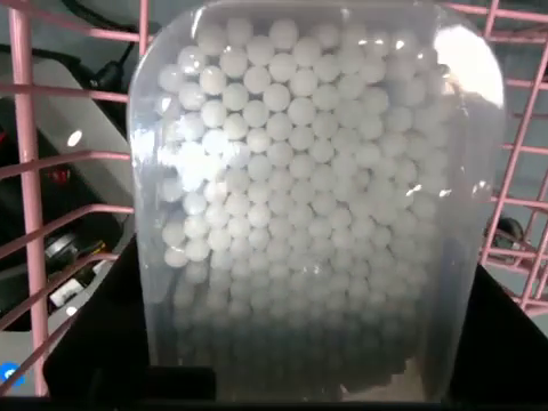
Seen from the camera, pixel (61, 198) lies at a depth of 55.6 centimetres.
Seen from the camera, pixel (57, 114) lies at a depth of 55.0 centimetres.
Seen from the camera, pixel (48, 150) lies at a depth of 57.8 centimetres.
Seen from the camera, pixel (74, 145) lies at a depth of 56.6 centimetres.
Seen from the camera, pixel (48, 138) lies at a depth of 56.1 centimetres.
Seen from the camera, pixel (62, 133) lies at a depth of 55.8 centimetres.
